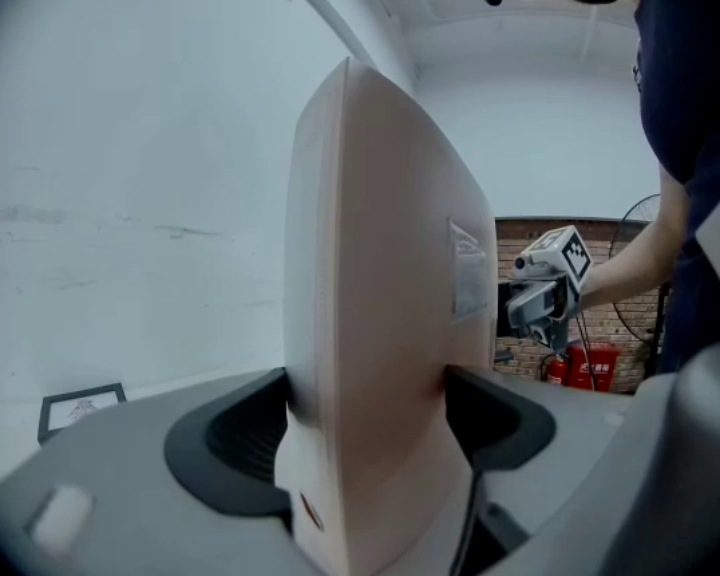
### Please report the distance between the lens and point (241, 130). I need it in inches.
approx. 14.3 inches

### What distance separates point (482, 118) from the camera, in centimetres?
approx. 114.4 centimetres

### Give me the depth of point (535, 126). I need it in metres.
approx. 0.941 metres

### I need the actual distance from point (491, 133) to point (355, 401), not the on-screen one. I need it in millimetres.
approx. 1921 millimetres

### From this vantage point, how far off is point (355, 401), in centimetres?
approx. 6.4 centimetres

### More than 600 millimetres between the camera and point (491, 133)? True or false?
true

